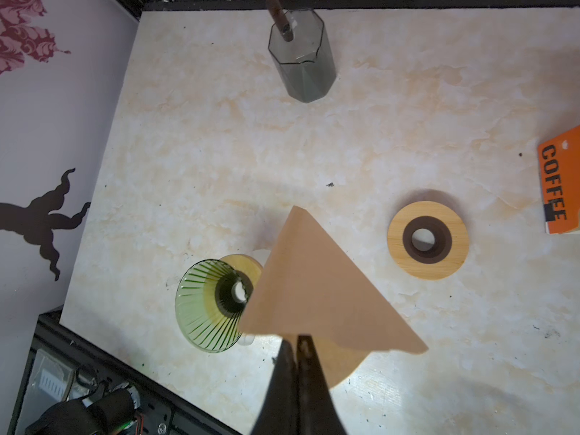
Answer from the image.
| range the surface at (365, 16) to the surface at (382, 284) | 42 centimeters |
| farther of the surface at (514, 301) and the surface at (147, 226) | the surface at (147, 226) |
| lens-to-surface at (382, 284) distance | 37 centimeters |
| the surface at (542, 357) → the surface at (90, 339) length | 78 centimeters |
